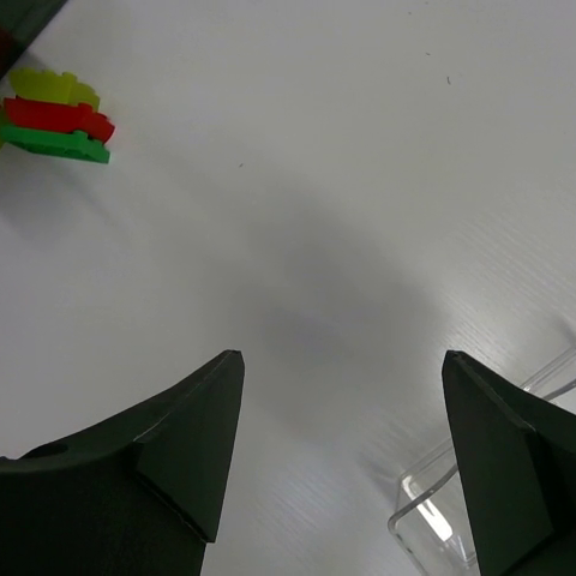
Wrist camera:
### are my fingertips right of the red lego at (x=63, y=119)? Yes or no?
yes

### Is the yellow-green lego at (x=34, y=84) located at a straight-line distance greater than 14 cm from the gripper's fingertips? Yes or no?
yes

